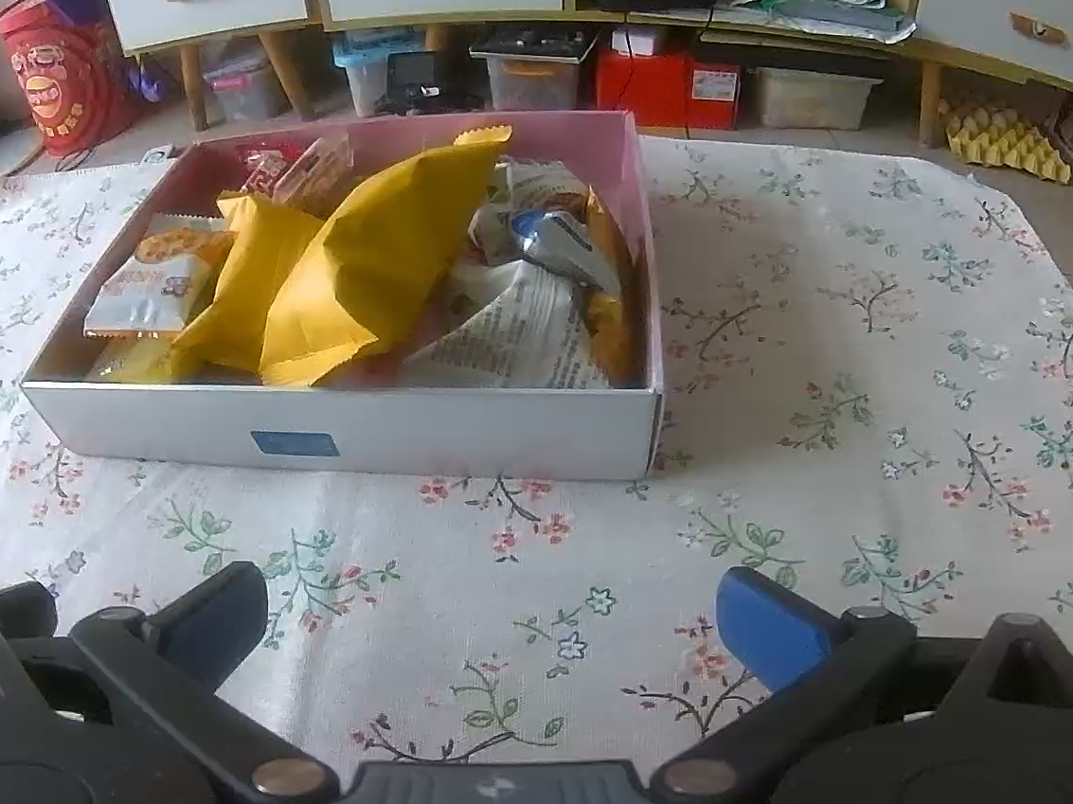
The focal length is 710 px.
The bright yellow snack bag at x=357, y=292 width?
4.3 cm wide.
